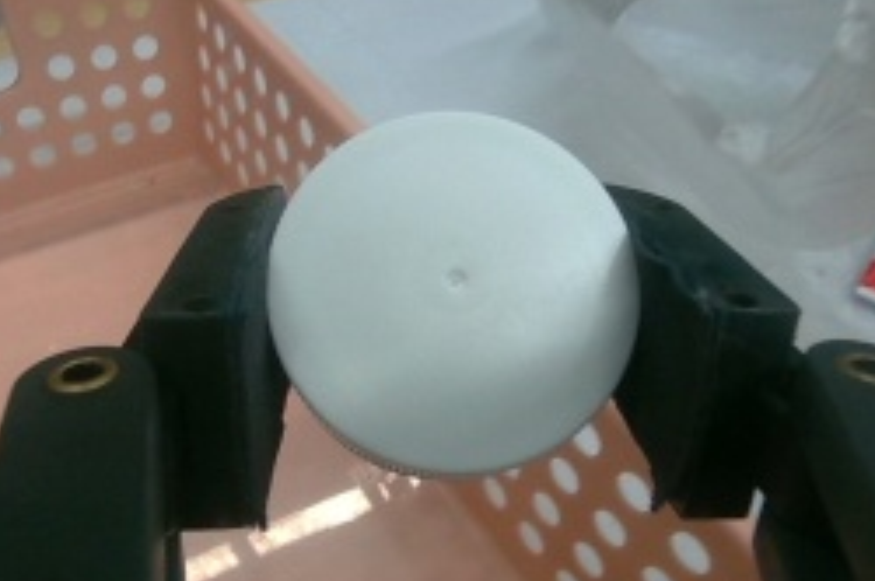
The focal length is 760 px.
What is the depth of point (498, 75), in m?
0.368
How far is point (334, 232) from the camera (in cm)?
8.0
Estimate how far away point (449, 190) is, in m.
0.080
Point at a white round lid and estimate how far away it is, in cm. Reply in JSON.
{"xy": [453, 271], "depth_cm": 7.7}
